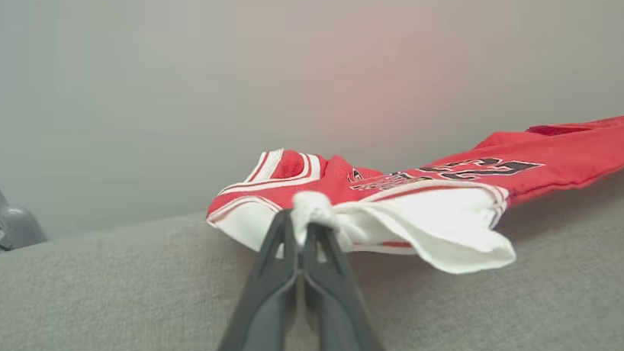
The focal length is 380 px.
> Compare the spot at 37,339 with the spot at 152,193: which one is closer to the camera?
the spot at 37,339
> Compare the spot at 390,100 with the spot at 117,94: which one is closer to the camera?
the spot at 117,94
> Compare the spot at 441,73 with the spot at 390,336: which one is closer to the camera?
the spot at 390,336
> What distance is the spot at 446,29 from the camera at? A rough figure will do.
433 mm
